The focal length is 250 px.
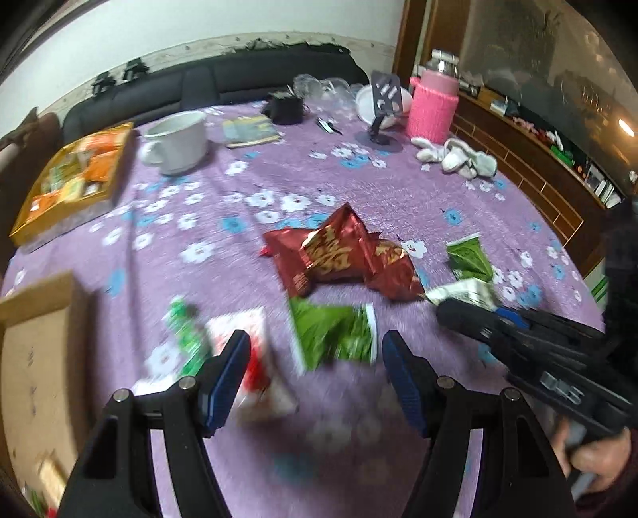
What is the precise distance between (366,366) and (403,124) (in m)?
0.435

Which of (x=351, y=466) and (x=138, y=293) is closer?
(x=351, y=466)

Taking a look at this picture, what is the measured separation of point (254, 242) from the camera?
0.198 metres

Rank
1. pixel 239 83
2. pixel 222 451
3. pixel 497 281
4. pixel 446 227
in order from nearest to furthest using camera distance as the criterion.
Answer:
pixel 222 451, pixel 497 281, pixel 446 227, pixel 239 83

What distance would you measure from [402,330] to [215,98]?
131.6 centimetres

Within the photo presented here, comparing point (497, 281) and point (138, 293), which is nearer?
point (138, 293)

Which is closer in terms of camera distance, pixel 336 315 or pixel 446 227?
pixel 336 315

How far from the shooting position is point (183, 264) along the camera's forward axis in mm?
179

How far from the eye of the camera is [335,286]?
18.2cm

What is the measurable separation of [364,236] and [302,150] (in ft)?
0.698

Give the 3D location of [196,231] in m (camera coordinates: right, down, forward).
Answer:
(-0.107, -0.034, 0.200)

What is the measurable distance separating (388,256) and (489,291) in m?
0.077

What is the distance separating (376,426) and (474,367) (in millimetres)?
90

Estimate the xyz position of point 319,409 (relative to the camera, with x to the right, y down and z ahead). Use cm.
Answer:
(0.2, 8.3, 12.9)

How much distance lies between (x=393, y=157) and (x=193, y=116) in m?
0.288

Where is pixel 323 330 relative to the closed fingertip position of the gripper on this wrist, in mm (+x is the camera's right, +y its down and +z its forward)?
(4, 0, 3)

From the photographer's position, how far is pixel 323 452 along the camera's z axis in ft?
0.368

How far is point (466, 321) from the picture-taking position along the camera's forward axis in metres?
0.118

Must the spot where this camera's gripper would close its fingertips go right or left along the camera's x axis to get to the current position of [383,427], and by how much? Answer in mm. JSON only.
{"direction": "right", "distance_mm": 41}

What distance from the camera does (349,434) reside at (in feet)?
0.394

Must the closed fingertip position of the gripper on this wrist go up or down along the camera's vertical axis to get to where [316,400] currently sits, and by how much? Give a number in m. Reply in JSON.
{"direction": "down", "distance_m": 0.043}

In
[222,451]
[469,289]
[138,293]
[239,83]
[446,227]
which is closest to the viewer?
[222,451]

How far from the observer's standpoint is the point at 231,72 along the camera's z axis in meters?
0.890

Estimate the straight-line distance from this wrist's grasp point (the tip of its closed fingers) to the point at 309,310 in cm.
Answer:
1.7

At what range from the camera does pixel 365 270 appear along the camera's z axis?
0.539 ft

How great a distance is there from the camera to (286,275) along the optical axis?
0.548 ft

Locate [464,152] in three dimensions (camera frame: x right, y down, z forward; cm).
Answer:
(23.1, -18.2, 30.0)
